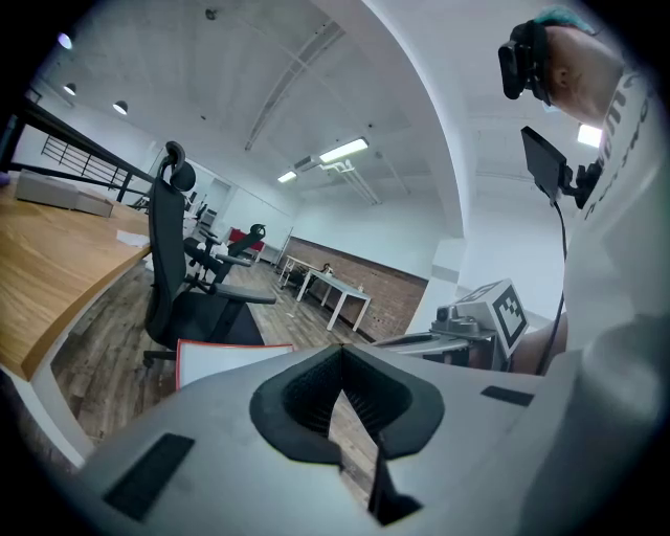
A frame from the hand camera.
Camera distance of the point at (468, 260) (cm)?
The camera is 197.8 cm from the point at (468, 260).

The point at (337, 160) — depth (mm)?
It's roughly 2887 mm from the lens.

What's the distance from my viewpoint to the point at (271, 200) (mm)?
Roughly 5304 mm from the viewpoint.

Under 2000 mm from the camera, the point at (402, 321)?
Nope

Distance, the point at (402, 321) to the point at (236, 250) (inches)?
Estimated: 103.2 in.

